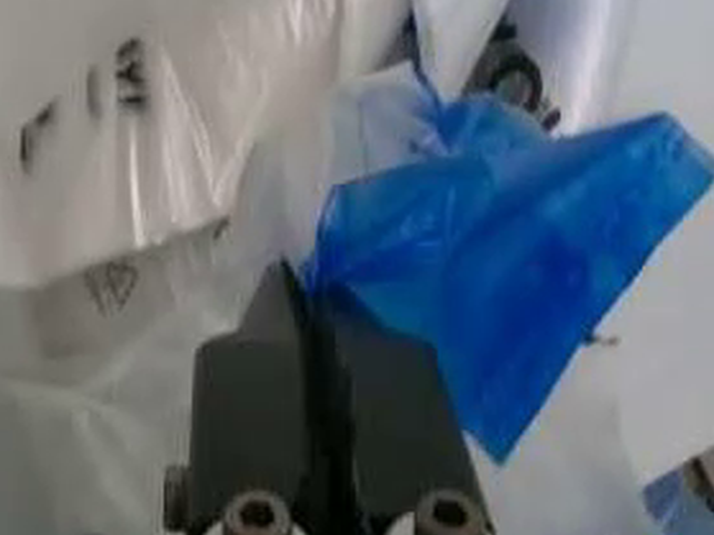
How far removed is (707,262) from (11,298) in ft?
1.68

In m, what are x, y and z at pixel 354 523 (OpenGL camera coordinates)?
(0.000, -0.022, -0.095)

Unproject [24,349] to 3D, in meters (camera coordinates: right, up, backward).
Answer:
(-0.246, -0.045, -0.588)

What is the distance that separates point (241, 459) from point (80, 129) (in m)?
0.39

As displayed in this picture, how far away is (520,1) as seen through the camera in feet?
1.48

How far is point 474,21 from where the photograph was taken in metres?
0.38

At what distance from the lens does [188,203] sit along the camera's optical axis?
43.1 centimetres

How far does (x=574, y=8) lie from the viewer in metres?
0.45

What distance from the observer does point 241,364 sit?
0.370ft

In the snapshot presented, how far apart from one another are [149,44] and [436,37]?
0.16m

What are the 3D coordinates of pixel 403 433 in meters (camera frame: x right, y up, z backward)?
(0.005, -0.015, -0.103)

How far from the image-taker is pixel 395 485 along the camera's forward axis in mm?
96

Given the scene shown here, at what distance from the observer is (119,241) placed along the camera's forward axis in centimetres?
43.7

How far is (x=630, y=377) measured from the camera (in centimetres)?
73.2

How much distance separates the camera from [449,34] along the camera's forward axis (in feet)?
1.23
